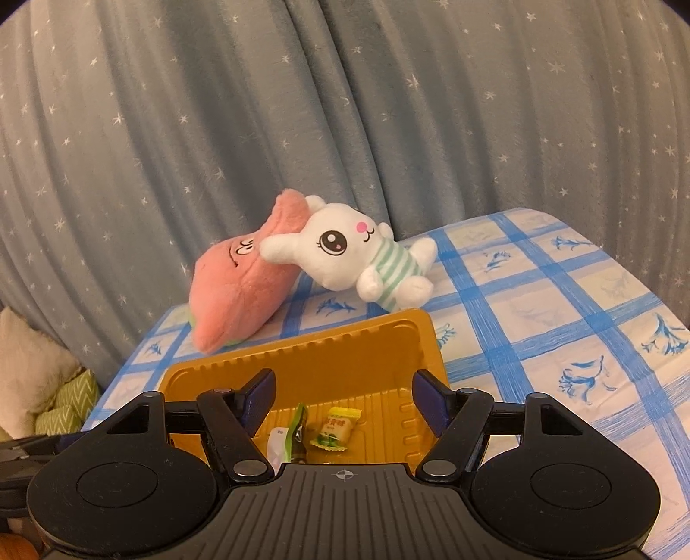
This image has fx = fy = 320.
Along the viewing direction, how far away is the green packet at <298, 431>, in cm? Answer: 23.7 centimetres
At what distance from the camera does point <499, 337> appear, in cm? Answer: 28.8 centimetres
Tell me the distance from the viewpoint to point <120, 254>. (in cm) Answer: 63.5 centimetres
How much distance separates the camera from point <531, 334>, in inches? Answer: 10.8 inches
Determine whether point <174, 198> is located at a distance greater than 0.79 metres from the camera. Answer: No
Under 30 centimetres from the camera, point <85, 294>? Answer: No
